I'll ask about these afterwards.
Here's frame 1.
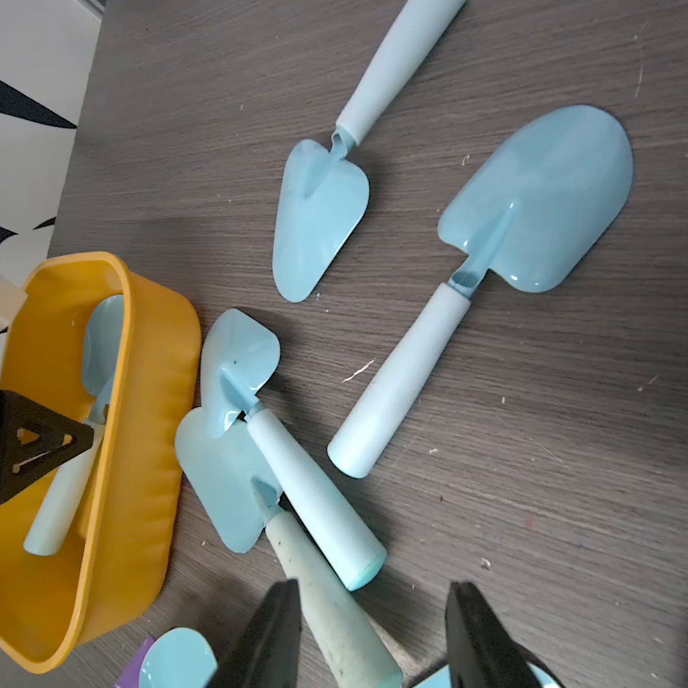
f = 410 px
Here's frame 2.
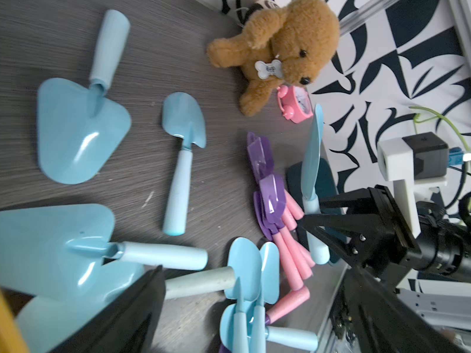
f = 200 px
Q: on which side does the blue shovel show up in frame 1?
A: right
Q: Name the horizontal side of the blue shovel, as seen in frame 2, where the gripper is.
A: right
